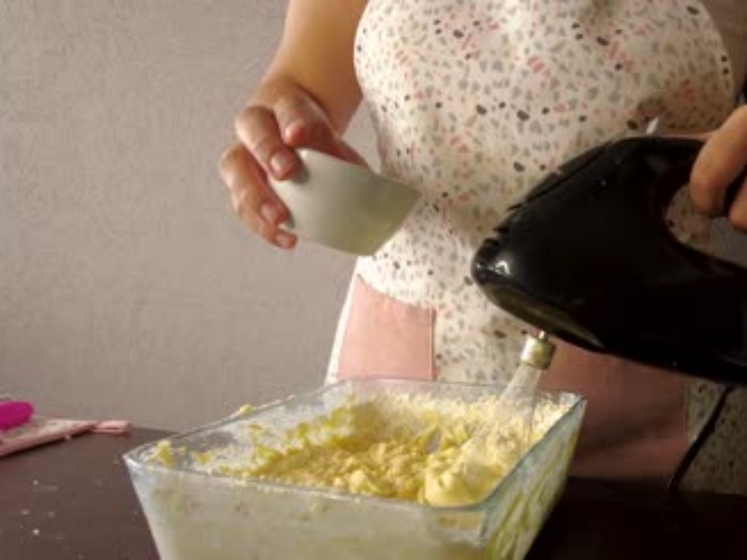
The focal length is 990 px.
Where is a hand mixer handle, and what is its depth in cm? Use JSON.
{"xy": [679, 179], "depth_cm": 45.3}
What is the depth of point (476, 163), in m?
0.60
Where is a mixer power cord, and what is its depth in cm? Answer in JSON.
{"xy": [700, 440], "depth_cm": 58.4}
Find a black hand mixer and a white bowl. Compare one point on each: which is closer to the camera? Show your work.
Black hand mixer: pixel (677, 289), depth ≈ 42.7 cm
White bowl: pixel (343, 204), depth ≈ 51.2 cm
Depths: 42.7 < 51.2
Closer to the camera: black hand mixer
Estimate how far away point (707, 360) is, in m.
0.44
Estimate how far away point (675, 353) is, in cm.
43.4
